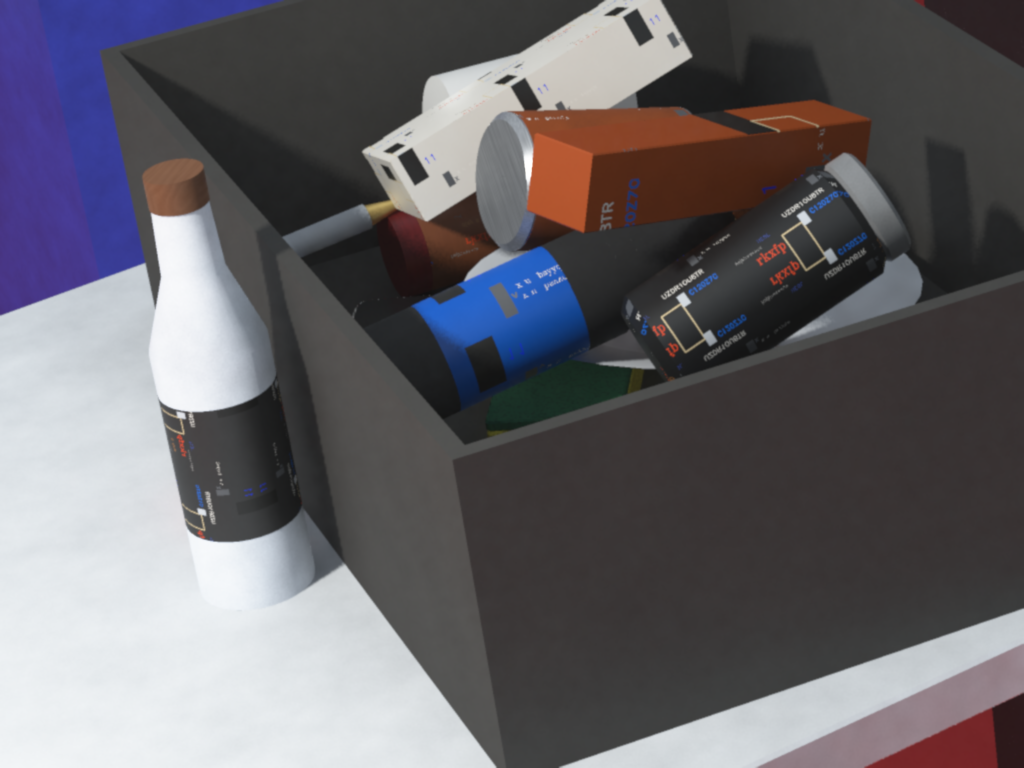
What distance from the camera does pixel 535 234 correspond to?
5.841 feet

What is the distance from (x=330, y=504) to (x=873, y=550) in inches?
12.22

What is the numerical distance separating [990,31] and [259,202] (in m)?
0.566

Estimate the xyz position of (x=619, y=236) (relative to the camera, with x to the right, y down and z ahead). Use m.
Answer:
(0.056, -0.077, 1.766)

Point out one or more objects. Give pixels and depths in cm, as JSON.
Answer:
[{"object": "box", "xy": [526, 82], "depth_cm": 187.6}]

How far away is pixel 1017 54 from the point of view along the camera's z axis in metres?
2.302

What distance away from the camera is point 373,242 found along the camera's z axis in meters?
2.087

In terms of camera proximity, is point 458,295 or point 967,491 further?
point 458,295

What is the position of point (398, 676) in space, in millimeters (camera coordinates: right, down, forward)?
(-55, 142, 1647)

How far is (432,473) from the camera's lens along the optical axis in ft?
4.968

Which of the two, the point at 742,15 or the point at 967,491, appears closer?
the point at 967,491

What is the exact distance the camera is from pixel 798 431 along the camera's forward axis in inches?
60.35

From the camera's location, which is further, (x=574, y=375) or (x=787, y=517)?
(x=574, y=375)

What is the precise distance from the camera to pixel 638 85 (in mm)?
1889

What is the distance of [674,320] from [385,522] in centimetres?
18.7

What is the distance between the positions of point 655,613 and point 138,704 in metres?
0.278

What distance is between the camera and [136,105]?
6.318 feet

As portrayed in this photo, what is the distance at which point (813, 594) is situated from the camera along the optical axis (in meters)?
1.571
